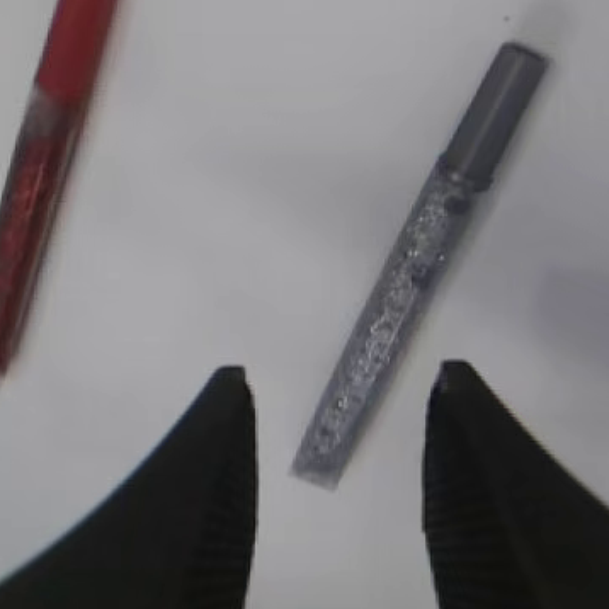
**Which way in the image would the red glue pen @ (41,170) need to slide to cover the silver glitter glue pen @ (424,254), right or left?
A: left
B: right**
B: right

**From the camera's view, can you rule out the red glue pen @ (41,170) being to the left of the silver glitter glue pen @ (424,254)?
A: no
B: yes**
A: no

